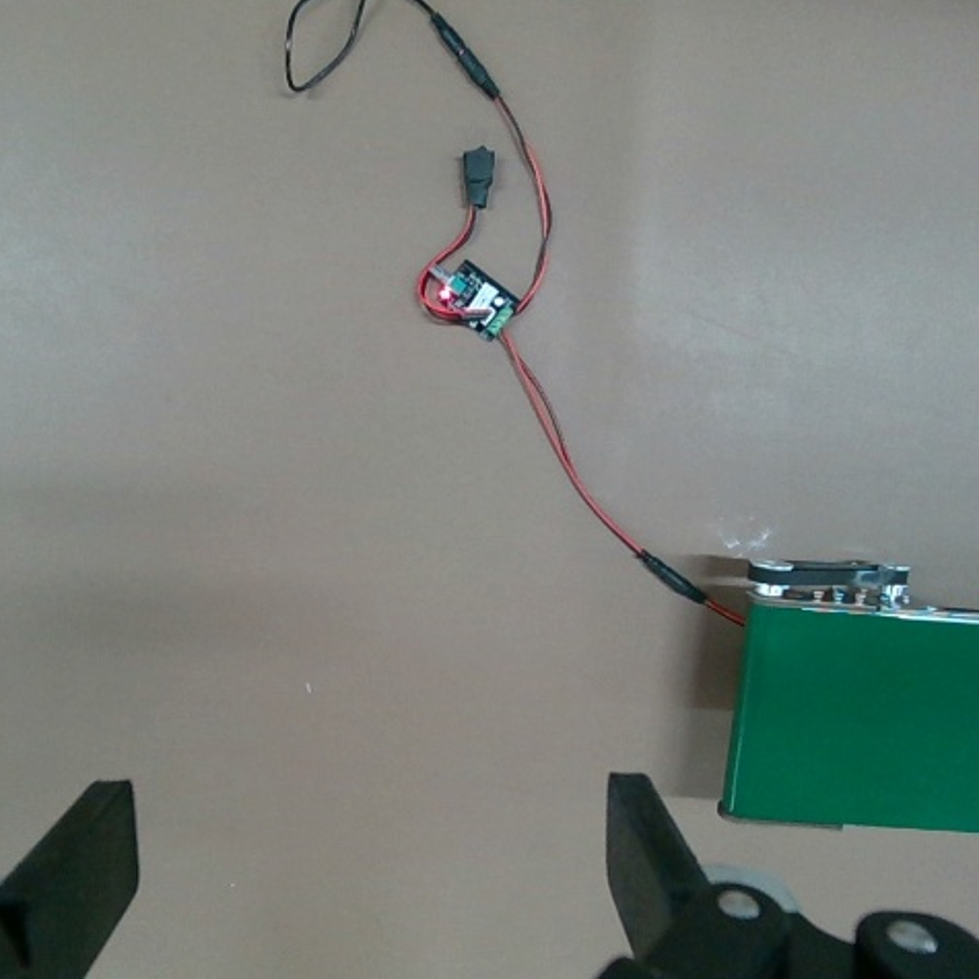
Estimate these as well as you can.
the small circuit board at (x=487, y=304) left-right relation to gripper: Right.
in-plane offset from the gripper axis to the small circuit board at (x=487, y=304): 2.0 inches to the right, then 6.2 inches up.
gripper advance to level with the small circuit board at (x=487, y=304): 15.8 inches.
